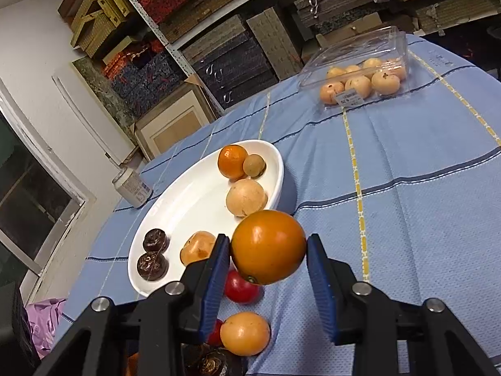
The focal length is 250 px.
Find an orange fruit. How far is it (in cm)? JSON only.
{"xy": [267, 246], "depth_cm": 11.1}
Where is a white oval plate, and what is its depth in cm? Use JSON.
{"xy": [192, 204], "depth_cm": 38.5}
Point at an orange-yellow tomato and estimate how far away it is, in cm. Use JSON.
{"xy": [244, 331], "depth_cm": 16.0}
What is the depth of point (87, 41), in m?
1.22
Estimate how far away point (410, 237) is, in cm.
16.8
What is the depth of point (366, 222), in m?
0.20
